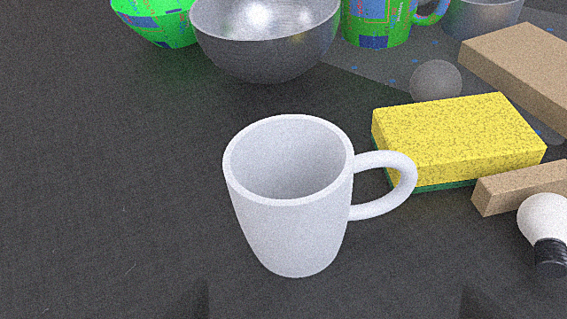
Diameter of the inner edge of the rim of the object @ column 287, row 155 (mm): 64
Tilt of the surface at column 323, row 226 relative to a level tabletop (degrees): 88
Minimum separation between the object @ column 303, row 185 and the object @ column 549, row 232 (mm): 68
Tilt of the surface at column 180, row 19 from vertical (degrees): 21
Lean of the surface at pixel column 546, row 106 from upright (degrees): 0
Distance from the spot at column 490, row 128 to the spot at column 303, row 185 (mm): 143
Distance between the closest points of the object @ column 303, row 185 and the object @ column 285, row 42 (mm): 109
